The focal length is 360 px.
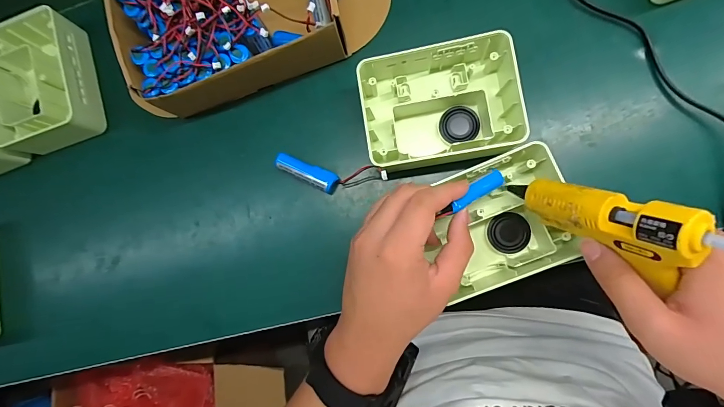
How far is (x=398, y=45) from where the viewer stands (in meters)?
0.392

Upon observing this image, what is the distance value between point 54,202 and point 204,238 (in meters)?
0.189

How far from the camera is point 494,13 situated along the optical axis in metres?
0.377

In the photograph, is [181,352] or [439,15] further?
[181,352]

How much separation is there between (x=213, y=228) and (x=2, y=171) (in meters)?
0.274

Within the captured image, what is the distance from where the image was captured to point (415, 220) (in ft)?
0.861

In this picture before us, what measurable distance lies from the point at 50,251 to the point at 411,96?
0.457 metres

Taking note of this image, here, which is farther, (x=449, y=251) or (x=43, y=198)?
(x=43, y=198)

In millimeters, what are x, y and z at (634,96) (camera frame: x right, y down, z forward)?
(261, -103, 358)

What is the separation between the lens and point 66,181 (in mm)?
422

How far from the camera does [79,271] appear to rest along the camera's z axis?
419 mm

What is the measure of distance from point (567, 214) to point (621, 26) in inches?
8.76

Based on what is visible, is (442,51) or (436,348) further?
(436,348)

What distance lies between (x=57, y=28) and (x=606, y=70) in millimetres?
581

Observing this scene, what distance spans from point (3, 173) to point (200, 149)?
0.262 meters

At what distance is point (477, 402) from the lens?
0.328 meters

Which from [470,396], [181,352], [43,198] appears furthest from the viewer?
[181,352]

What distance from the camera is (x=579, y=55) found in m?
0.365

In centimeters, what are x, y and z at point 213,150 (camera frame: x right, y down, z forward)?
(-16.2, -5.7, 38.7)

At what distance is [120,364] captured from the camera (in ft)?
2.556

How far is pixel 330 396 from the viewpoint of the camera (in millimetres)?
290

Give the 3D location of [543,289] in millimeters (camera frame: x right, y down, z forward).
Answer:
(212, 102, 432)

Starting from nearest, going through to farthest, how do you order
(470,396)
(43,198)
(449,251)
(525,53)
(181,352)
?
(449,251) → (470,396) → (525,53) → (43,198) → (181,352)
